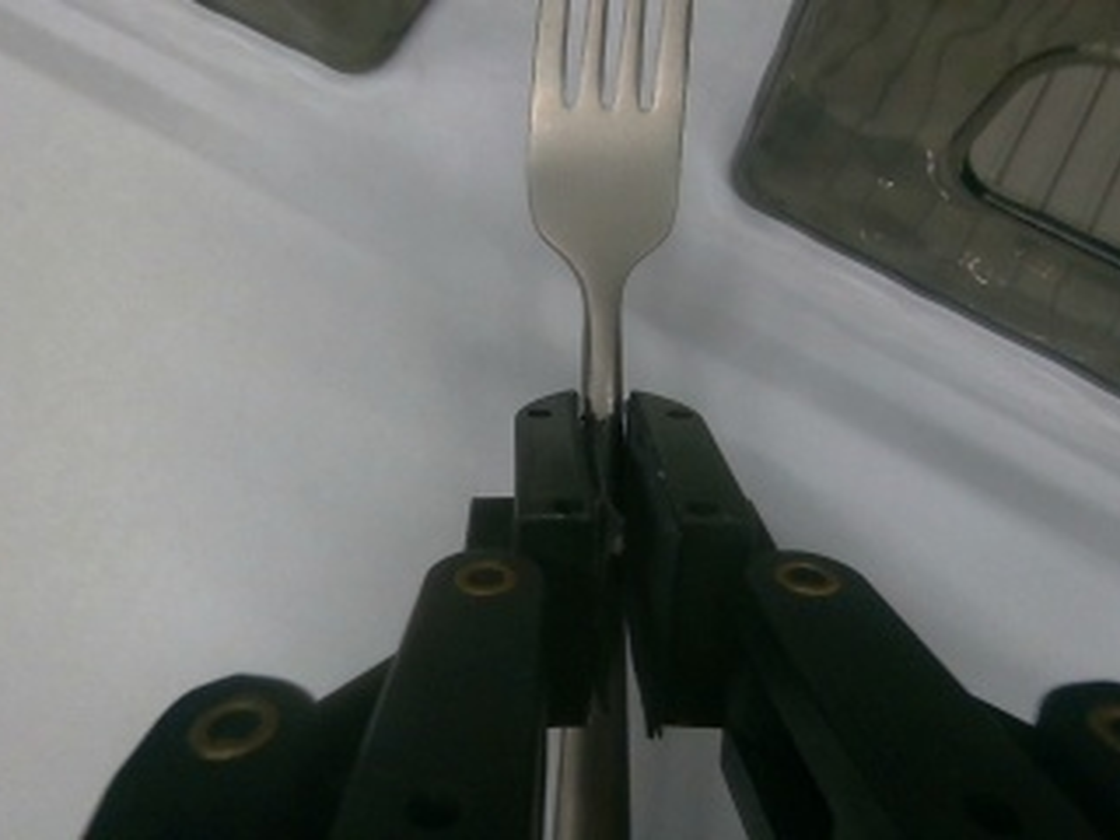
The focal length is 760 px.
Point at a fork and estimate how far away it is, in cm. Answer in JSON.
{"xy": [603, 141], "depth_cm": 10.1}
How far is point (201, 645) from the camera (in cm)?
13.6
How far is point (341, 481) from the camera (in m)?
0.145
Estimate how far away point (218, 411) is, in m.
0.149
